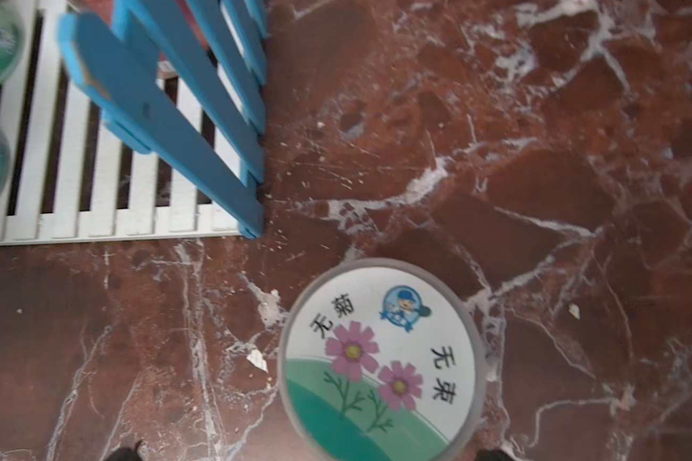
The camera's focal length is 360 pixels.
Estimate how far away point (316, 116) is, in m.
0.264
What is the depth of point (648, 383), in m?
0.204
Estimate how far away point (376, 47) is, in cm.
26.5
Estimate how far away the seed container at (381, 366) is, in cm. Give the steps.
Real size ≈ 8.3 cm
Edges: (281, 341), (484, 401)
Apparent size = √((484 − 281)² + (401 − 341)²) = 212 px
Depth = focal length × real size / apparent size = 360 × 8.3 / 212 = 14.1 cm
